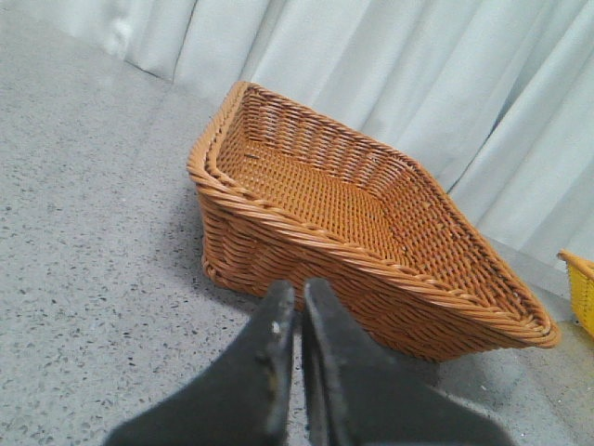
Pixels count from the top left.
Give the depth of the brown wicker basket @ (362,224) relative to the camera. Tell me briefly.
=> Close to 450 millimeters.
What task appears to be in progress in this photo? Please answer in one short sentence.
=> The gripper appears to be positioned to work with the empty wicker basket.
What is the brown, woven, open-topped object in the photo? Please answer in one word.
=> Basket
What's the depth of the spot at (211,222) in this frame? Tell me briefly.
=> Looks like 244 millimeters.
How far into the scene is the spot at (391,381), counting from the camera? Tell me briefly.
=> Somewhere near 68 millimeters.
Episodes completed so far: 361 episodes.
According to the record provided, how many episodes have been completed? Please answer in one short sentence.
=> A total of 361 episodes have been completed.
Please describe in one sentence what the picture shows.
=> The picture shows an empty brown wicker basket on a speckled grey surface, with white curtain-like fabric behind it, part of a yellow object at the right edge, and a blurred dark gripper in the foreground.
